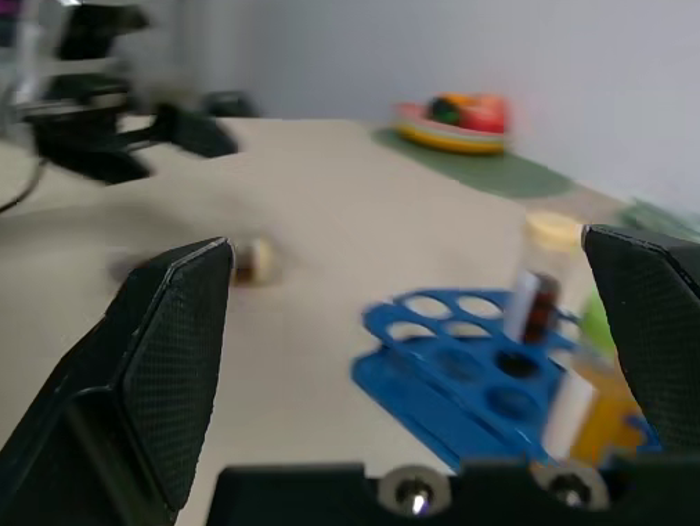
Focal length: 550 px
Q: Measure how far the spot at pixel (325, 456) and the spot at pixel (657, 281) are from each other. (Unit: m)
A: 0.240m
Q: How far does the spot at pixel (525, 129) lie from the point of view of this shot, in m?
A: 0.869m
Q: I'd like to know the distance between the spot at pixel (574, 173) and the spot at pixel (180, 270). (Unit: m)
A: 0.827m
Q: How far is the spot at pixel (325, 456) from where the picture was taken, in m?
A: 0.289m
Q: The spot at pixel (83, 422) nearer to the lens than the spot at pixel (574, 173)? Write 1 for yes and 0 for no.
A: 1
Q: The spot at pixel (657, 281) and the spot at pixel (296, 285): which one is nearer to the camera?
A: the spot at pixel (657, 281)
